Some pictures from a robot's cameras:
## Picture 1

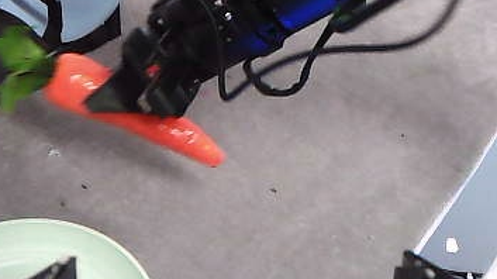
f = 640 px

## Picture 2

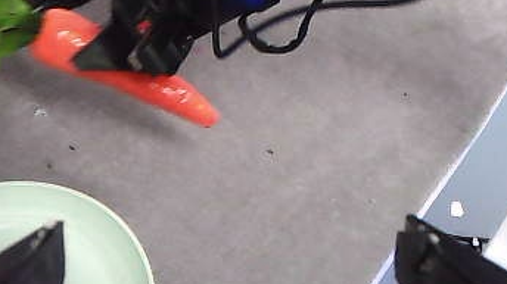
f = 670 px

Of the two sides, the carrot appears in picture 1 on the left.
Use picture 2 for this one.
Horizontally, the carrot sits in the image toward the left.
